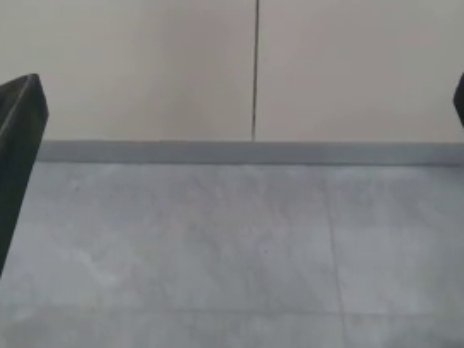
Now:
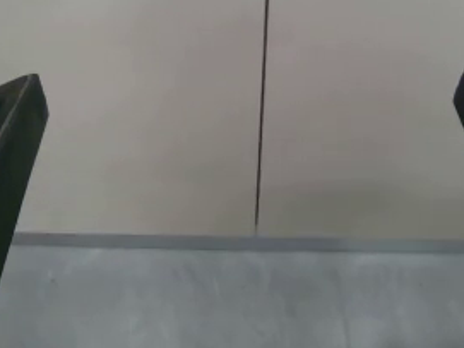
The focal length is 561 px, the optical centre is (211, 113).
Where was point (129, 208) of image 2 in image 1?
[145, 114]
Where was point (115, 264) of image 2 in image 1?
[131, 178]
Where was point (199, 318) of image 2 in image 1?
[205, 217]
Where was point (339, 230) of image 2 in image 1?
[324, 134]
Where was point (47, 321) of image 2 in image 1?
[73, 221]
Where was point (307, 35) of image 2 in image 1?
out of view
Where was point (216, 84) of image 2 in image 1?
out of view
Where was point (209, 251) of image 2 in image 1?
[213, 166]
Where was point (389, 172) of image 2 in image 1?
[363, 74]
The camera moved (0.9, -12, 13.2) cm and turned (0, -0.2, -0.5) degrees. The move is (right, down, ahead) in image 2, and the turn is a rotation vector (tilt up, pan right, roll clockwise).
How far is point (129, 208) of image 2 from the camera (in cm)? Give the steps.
Match in image 1: (145, 114)
Lens distortion: small
Without the rotation = (145, 114) rotated by (0, 0.2, 0.5) degrees = (147, 113)
Parallax in y = 113 - 208 = -95 px
Pixels from centre = 113 - 113 = 0 px
Depth = (focal length * move down - pixels from centre * move ahead) / parallax = (561 * (-12) - 0 * 13.2) / (-95) = (-6732 - 0) / (-95) = -6732 / (-95) = 70.9 cm
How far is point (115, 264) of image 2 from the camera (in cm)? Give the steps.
Match in image 1: (131, 178)
Lens distortion: small
Without the rotation = (131, 178) rotated by (0, 0.2, 0.5) degrees = (132, 177)
Parallax in y = 177 - 264 = -87 px
Pixels from centre = 177 - 113 = 64 px
Depth = (focal length * move down - pixels from centre * move ahead) / parallax = (561 * (-12) - 64 * 13.2) / (-87) = (-6732 - 844.8) / (-87) = -7576.8 / (-87) = 87.1 cm
